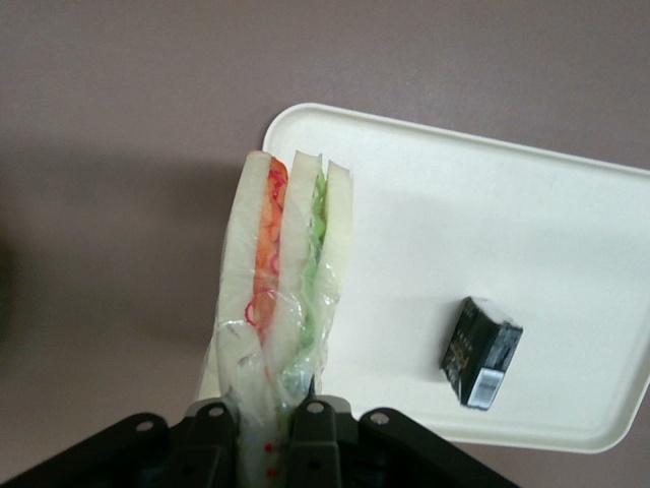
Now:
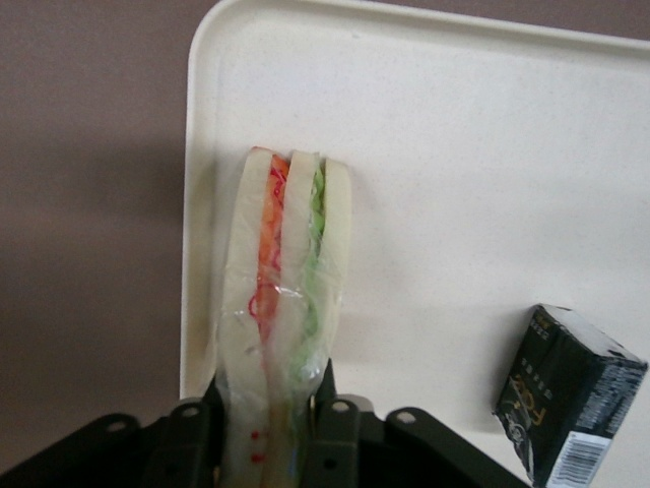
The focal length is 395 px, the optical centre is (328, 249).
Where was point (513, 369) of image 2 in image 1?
[452, 338]
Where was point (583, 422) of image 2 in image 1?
[488, 363]
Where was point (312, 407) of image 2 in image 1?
moved
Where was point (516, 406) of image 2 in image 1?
[453, 359]
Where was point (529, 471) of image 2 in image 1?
[458, 395]
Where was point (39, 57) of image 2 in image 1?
[162, 130]
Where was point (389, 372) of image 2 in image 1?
[373, 340]
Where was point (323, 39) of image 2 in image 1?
[343, 130]
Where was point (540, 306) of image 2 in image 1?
[469, 298]
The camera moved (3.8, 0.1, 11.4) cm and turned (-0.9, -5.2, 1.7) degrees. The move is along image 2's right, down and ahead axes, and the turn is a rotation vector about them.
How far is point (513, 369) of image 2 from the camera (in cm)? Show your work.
Same point in image 1: (452, 338)
Lens distortion: small
With the camera's turn undone = (452, 338) rotated by (0.9, 5.2, -1.7) degrees = (495, 330)
Disparity in y = 330 - 369 = -39 px
Pixels from centre = 330 - 249 = 81 px
Depth = (focal length * move down - pixels from centre * move ahead) / disparity = (395 * 0.1 - 81 * 11.4) / (-39) = (39.5 - 923.4) / (-39) = -883.9 / (-39) = 22.7 cm
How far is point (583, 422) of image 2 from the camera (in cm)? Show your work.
Same point in image 1: (488, 363)
Lens distortion: small
With the camera's turn undone = (488, 363) rotated by (0.9, 5.2, -1.7) degrees = (534, 356)
Disparity in y = 356 - 422 = -66 px
Pixels from centre = 356 - 249 = 107 px
Depth = (focal length * move down - pixels from centre * move ahead) / disparity = (395 * 0.1 - 107 * 11.4) / (-66) = (39.5 - 1219.8) / (-66) = -1180.3 / (-66) = 17.9 cm
